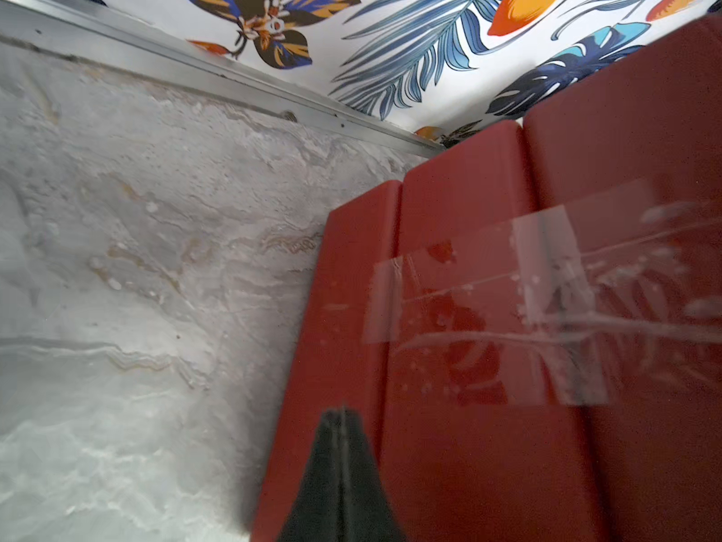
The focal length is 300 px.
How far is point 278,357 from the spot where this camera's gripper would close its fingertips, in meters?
0.107

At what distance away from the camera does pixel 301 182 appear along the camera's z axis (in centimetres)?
25.0

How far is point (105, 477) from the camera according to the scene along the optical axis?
0.119 m

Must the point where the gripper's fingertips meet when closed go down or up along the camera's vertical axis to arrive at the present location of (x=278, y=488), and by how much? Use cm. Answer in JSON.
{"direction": "down", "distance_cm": 5.9}

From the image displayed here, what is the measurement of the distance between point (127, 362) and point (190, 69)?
18.3cm

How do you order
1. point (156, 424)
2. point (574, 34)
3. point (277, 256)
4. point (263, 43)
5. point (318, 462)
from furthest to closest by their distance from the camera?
1. point (574, 34)
2. point (263, 43)
3. point (277, 256)
4. point (156, 424)
5. point (318, 462)

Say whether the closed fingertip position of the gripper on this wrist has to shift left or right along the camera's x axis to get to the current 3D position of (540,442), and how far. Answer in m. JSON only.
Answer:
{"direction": "right", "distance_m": 0.063}

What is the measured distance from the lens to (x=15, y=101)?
11.9 cm

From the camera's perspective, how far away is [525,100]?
1.676 ft

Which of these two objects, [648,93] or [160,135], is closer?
[648,93]

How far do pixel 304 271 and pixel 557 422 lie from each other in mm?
169

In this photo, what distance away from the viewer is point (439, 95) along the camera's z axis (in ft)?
1.325

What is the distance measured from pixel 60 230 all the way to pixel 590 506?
0.212m

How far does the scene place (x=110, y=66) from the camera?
0.157m

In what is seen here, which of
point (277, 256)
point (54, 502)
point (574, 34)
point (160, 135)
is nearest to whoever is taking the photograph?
point (54, 502)

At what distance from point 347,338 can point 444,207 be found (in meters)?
0.086

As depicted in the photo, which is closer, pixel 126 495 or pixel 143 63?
pixel 126 495

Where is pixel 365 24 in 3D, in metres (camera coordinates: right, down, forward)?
(0.003, -0.199, 0.253)

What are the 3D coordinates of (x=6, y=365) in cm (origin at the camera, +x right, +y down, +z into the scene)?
(-12.9, 3.2, 10.4)

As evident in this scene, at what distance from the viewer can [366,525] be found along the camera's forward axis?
2.28 inches

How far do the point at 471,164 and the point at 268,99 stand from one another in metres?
0.183

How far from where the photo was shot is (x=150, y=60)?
17.8 cm

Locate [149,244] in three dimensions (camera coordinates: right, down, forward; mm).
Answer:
(-109, -13, 149)

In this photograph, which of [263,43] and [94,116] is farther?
[263,43]

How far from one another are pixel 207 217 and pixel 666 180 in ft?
0.680

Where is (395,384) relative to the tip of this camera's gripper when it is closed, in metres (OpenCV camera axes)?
(0.021, 0.003, 0.047)

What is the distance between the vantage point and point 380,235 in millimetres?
188
